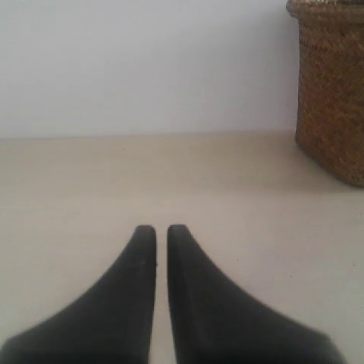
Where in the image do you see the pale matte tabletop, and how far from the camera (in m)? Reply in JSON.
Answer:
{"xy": [36, 228], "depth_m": 0.455}

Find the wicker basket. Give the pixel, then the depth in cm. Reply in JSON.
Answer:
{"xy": [354, 99], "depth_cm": 45.6}

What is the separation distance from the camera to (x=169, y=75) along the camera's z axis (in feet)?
2.080

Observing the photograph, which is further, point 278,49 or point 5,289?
point 278,49

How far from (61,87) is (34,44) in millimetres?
81

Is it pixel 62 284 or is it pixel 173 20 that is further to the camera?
pixel 173 20

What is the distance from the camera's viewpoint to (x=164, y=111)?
0.671 m

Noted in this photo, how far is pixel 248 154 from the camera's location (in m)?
0.615

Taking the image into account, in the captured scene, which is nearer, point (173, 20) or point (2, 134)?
point (173, 20)

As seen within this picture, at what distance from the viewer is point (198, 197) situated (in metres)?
0.508

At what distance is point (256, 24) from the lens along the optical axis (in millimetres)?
592

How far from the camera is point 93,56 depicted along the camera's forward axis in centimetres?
61.5

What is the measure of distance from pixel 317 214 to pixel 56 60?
47.3 cm

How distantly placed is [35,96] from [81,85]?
0.086 m

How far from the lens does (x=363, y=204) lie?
48.7cm

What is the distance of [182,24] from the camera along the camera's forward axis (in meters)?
0.590

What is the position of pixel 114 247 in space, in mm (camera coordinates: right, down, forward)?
(-76, 74, 423)

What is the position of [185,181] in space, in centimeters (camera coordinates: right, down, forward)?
(0.5, -0.2, 54.5)

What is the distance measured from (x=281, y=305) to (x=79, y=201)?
289 millimetres
